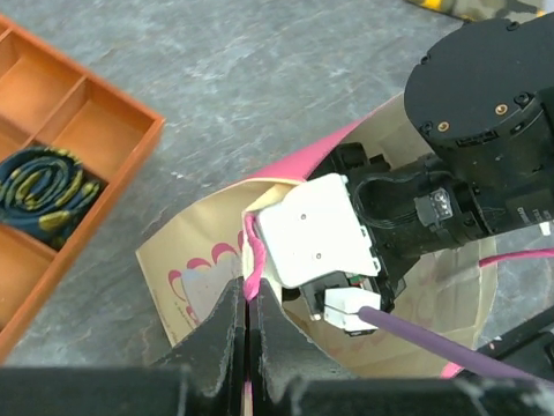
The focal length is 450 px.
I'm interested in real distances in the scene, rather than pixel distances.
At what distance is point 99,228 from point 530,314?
1.822 feet

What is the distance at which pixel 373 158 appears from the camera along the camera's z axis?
0.324m

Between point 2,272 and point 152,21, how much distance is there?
13.50 inches

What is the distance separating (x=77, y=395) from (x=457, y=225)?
0.824 feet

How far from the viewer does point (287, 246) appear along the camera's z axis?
0.713 feet

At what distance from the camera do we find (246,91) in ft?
1.872

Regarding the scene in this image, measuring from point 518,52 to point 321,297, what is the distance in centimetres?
13.1

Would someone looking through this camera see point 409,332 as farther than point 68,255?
No

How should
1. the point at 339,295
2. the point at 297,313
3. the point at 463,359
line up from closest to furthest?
the point at 463,359
the point at 339,295
the point at 297,313

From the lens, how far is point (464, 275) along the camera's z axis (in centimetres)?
31.1

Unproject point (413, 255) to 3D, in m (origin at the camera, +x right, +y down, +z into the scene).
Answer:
(0.084, 0.030, 0.280)

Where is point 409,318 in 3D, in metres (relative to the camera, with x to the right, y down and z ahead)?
(0.096, 0.081, 0.331)

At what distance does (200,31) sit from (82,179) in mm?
267

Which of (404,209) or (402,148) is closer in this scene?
(404,209)

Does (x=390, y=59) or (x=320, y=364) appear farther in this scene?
(x=390, y=59)

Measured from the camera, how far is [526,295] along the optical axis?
61.8cm

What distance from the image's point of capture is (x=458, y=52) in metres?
0.202

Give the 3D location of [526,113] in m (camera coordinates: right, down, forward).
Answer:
(0.095, -0.036, 0.178)

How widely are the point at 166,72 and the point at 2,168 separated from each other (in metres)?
0.231

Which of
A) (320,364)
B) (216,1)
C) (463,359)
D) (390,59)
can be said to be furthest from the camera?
(390,59)

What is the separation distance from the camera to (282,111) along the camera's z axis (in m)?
0.579

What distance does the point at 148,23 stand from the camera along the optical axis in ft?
1.820

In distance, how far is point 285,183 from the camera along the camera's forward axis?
0.229 metres
